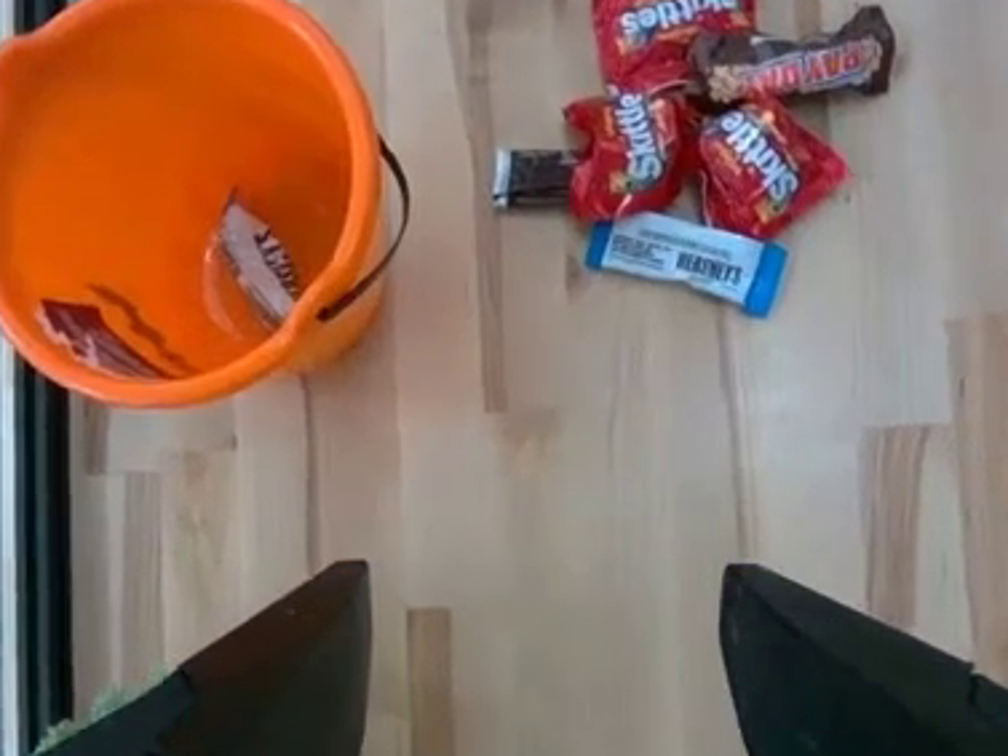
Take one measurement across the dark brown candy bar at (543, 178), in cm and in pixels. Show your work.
Real size ≈ 3.7 cm
Endpoints: (495, 178), (570, 178)
Size in the image = 570 - 495 = 75 px
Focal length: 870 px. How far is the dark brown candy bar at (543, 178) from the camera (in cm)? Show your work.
Distance = focal length × real size / size in the image = 870 × 3.7 / 75 = 42.9 cm
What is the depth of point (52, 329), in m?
0.345
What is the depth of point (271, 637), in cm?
8.2
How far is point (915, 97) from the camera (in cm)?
41.3
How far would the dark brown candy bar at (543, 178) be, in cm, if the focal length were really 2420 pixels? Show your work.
Distance = focal length × real size / size in the image = 2420 × 3.7 / 75 = 119.4 cm
